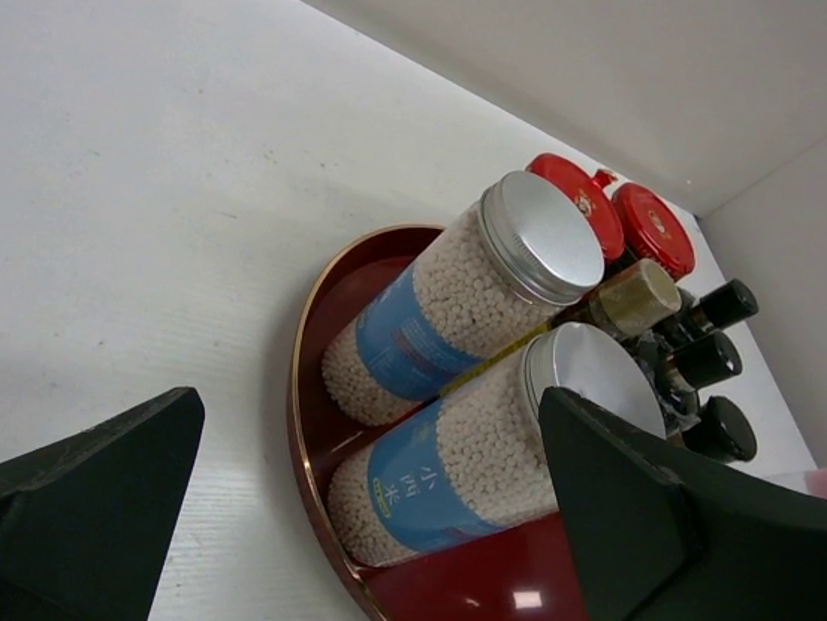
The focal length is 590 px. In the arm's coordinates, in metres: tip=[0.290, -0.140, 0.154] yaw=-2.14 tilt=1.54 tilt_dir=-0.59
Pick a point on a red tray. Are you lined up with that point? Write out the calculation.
Red tray: pixel (489, 611)
Where the gripper would land if it went straight down: (185, 546)
Offset right in the picture ≈ 0.166 m
Offset up in the picture ≈ -0.007 m
Picture right, in the arm's axes = (cos(yaw), sin(yaw)) = (cos(-2.14), sin(-2.14)) = (-0.539, -0.842)
Picture up, in the arm's axes = (-sin(yaw), cos(yaw)) = (0.842, -0.539)
Move = offset right × picture right + offset up × picture up = 0.166 × (-0.539, -0.842) + (-0.007) × (0.842, -0.539) = (-0.095, -0.136) m
Target = tip + move = (0.290, -0.140) + (-0.095, -0.136) = (0.195, -0.276) m
Length of the move = √((-0.095)² + (-0.136)²) = 0.166 m
Lined up (within 0.02 m)? 0.166 ≥ 0.02, so no
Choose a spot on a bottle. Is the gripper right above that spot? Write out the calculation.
Bottle: pixel (724, 306)
Where the gripper would land if it went straight down: (185, 546)
Offset right in the picture ≈ 0.246 m
Offset up in the picture ≈ 0.146 m
Picture right, in the arm's axes = (cos(yaw), sin(yaw)) = (cos(-2.14), sin(-2.14)) = (-0.539, -0.842)
Picture up, in the arm's axes = (-sin(yaw), cos(yaw)) = (0.842, -0.539)
Move = offset right × picture right + offset up × picture up = 0.246 × (-0.539, -0.842) + 0.146 × (0.842, -0.539) = (-0.010, -0.286) m
Target = tip + move = (0.290, -0.140) + (-0.010, -0.286) = (0.280, -0.426) m
Length of the move = √((-0.010)² + (-0.286)²) = 0.286 m
Lined up (within 0.02 m)? 0.286 ≥ 0.02, so no
